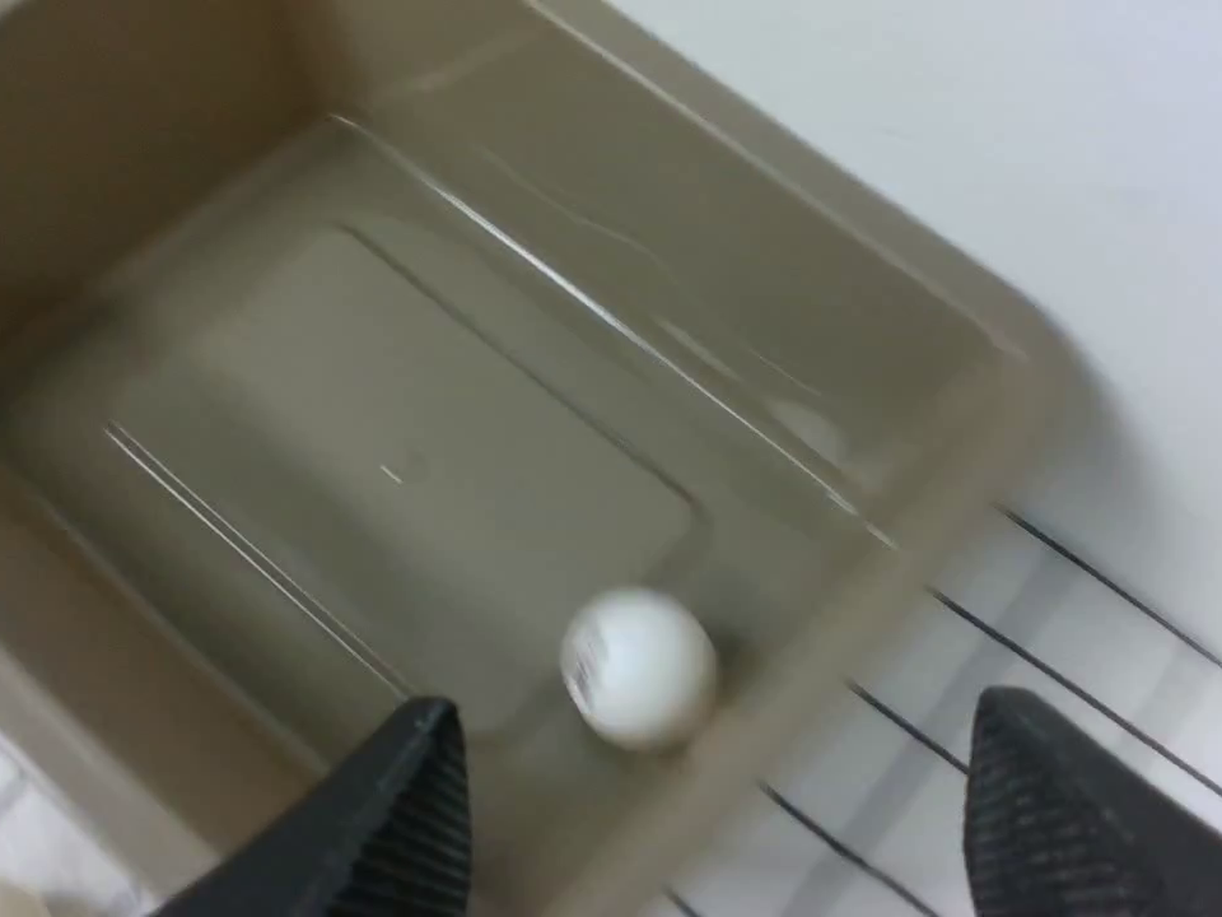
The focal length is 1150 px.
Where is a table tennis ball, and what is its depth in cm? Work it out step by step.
Location: (638, 651)
Edges: (588, 721), (692, 617)
Apparent size = √((692 − 588)² + (721 − 617)²) = 147 px
True size ≈ 3.7 cm
Distance from the camera = focal length × true size / apparent size = 1150 × 3.7 / 147 = 28.9 cm
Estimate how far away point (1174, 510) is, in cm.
30.2
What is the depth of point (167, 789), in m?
0.229
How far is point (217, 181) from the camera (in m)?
0.362
